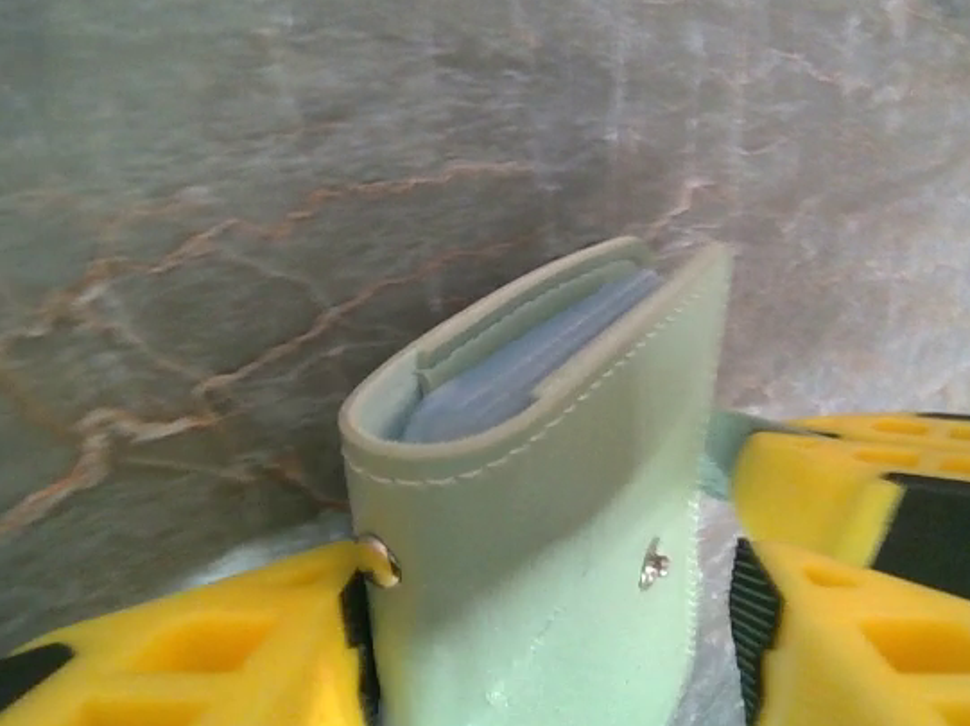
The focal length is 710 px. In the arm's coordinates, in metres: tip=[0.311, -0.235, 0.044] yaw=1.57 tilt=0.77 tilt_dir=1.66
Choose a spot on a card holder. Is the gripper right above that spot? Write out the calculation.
Card holder: pixel (533, 617)
Spot straight below the gripper: (559, 574)
Error right in the picture ≈ -0.007 m
Error up in the picture ≈ -0.001 m
Picture right, in the arm's axes = (cos(yaw), sin(yaw)) = (cos(1.57), sin(1.57)) = (0.001, 1.000)
Picture up, in the arm's axes = (-sin(yaw), cos(yaw)) = (-1.000, 0.001)
Move = error right · picture right + error up · picture up = -0.007 · (0.001, 1.000) + (-0.001) · (-1.000, 0.001) = (0.001, -0.007) m
Goal = tip + move = (0.311, -0.235) + (0.001, -0.007) = (0.312, -0.242) m
Distance to move = √(0.001² + (-0.007)²) = 0.007 m
Lined up (within 0.02 m)? 0.007 < 0.02, so yes
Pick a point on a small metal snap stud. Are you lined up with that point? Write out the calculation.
Small metal snap stud: pixel (377, 561)
Spot straight below the gripper: (559, 574)
Error right in the picture ≈ -0.025 m
Error up in the picture ≈ 0.018 m
Picture right, in the arm's axes = (cos(yaw), sin(yaw)) = (cos(1.57), sin(1.57)) = (0.001, 1.000)
Picture up, in the arm's axes = (-sin(yaw), cos(yaw)) = (-1.000, 0.001)
Move = error right · picture right + error up · picture up = -0.025 · (0.001, 1.000) + 0.018 · (-1.000, 0.001) = (-0.018, -0.025) m
Goal = tip + move = (0.311, -0.235) + (-0.018, -0.025) = (0.293, -0.260) m
Distance to move = √((-0.018)² + (-0.025)²) = 0.031 m
Lined up (within 0.02 m)? 0.031 ≥ 0.02, so no
